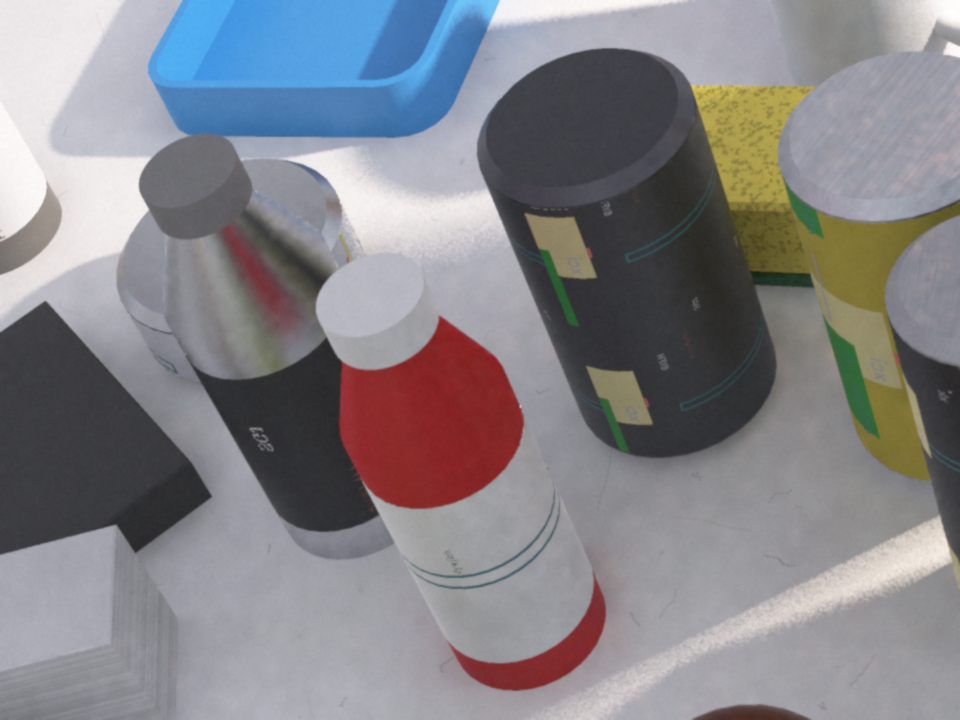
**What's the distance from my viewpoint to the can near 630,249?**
Roughly 27.4 in from the viewpoint.

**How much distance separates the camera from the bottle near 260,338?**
It's about 27.7 in away.

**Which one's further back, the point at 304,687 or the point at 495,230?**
The more distant is the point at 495,230.

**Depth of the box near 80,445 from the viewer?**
32.4 in from the camera.

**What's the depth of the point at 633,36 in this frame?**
Roughly 35.9 in.

